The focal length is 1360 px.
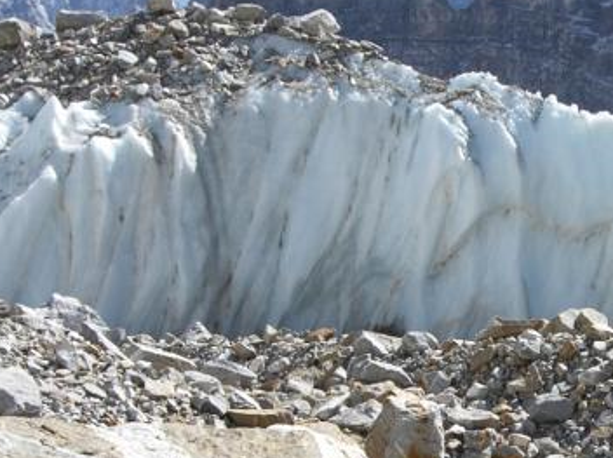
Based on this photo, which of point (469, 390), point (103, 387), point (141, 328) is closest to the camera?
point (103, 387)

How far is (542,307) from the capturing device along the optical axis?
58.2 feet

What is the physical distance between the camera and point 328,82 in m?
18.2

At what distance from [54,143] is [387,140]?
4.31 metres

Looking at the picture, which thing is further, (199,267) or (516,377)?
(199,267)

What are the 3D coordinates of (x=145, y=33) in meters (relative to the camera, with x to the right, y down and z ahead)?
(-2.25, -2.72, 18.89)

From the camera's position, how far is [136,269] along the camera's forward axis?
660 inches

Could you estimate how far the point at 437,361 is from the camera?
45.5 feet

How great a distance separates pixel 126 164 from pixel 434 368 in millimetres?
5133

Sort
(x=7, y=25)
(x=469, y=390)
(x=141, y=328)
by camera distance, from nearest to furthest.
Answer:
(x=469, y=390), (x=141, y=328), (x=7, y=25)

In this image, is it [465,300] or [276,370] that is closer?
[276,370]

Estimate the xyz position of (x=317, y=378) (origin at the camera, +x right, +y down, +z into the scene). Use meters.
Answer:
(0.11, 1.47, 13.44)

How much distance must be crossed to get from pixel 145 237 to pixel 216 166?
1441mm

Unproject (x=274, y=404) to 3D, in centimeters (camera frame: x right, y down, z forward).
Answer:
(-28, 151, 1178)

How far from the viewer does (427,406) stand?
1087 cm

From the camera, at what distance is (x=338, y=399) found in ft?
39.3

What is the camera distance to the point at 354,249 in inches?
698

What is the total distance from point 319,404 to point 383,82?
23.8ft

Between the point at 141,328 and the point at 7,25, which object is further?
the point at 7,25

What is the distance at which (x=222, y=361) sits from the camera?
13586 millimetres

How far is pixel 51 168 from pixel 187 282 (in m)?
2.19

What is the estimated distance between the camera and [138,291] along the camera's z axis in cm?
1660

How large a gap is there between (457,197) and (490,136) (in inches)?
40.9
